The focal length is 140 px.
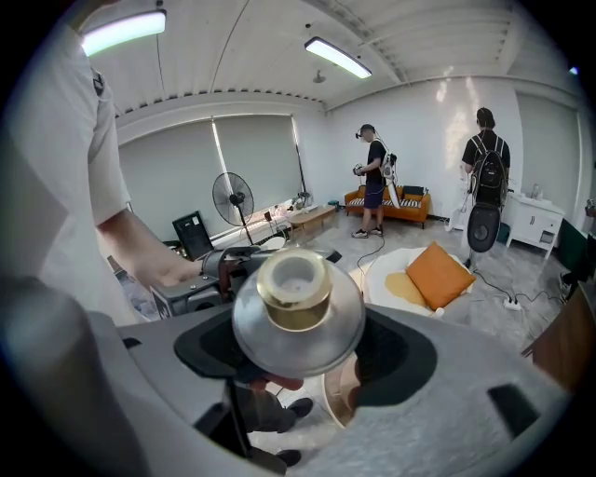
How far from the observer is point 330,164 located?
139.83 inches

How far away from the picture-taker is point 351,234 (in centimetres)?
255.4

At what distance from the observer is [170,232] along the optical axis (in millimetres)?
1986

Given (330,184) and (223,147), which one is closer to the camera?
(223,147)

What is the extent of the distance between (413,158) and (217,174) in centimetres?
381.4

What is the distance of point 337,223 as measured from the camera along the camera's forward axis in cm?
317.1

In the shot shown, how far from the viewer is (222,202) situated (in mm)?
2085

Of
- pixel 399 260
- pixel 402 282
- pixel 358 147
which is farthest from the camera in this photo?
pixel 358 147

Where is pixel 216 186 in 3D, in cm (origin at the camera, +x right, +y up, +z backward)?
(-129.1, 74.7, -194.5)

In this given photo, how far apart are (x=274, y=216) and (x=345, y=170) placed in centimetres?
228.7

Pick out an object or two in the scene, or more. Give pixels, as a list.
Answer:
- container [296,312]

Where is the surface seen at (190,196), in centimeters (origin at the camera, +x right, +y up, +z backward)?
(-192.3, 68.3, -207.6)

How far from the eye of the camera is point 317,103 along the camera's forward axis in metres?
2.79

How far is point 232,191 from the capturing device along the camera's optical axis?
2.10m

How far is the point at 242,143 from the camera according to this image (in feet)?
7.83

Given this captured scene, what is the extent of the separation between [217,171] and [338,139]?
10.012 feet

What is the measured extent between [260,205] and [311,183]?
53.73 inches

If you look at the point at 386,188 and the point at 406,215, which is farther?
the point at 386,188
